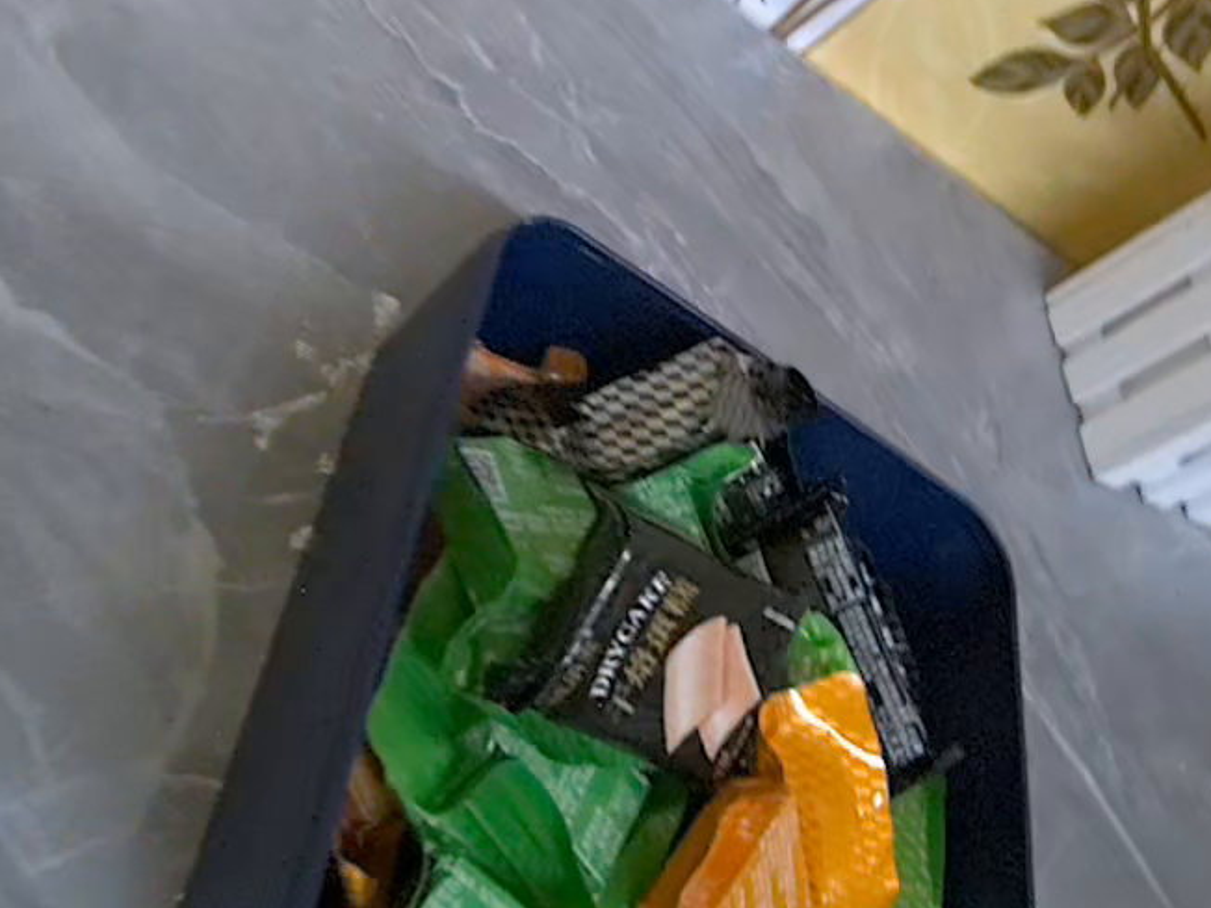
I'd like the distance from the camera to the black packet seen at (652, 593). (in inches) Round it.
~10 inches
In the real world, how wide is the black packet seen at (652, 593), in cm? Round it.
~4 centimetres
